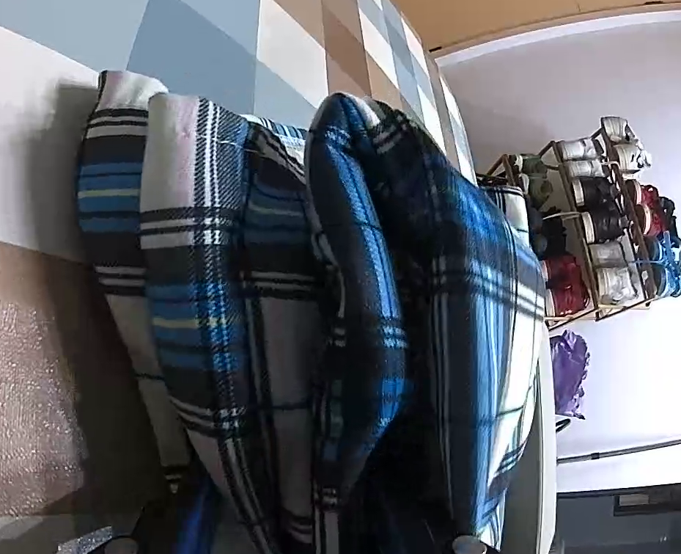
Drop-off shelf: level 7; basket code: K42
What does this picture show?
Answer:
A folded plaid cloth in blue, black and white is held up close to the camera against a checked surface, with a rack of shoes by a pale wall behind it.
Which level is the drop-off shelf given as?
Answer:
Level 7
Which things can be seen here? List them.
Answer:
Plaid cloth, checked surface, shoe rack, shoes, purple item, pale wall
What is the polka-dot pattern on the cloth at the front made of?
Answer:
It isn't polka-dot; it's plaid.
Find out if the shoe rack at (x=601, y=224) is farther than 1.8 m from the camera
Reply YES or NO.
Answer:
NO
